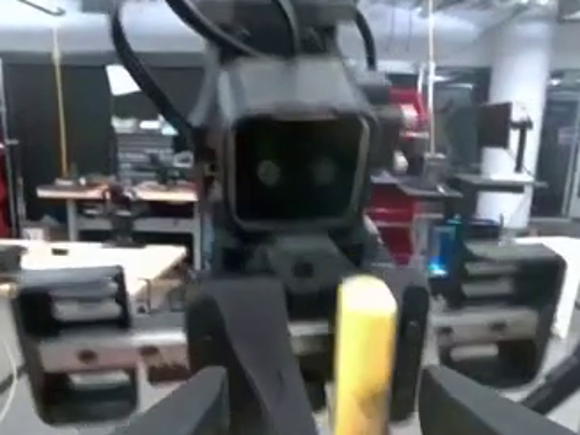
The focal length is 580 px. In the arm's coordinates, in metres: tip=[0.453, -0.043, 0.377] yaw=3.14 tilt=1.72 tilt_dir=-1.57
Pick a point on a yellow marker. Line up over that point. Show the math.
Yellow marker: at (368, 306)
Where the gripper would land: (329, 396)
Gap right in the image ≈ 0.005 m
Gap up in the image ≈ -0.007 m, after correcting for the viewing angle (in raw pixels, the point is above the landing spot)
Image right, in the arm's axes = (cos(yaw), sin(yaw)) = (cos(3.14), sin(3.14)) = (-1.000, 0.002)
Image up, in the arm's axes = (-sin(yaw), cos(yaw)) = (-0.002, -1.000)
Move = gap right × image right + gap up × image up = 0.005 × (-1.000, 0.002) + (-0.007) × (-0.002, -1.000) = (-0.005, 0.007) m
New position = tip + move = (0.453, -0.043) + (-0.005, 0.007) = (0.448, -0.036) m
Length of the move = √((-0.005)² + 0.007²) = 0.009 m
Lined up before moving (within 0.02 m)? 0.009 < 0.02, so yes
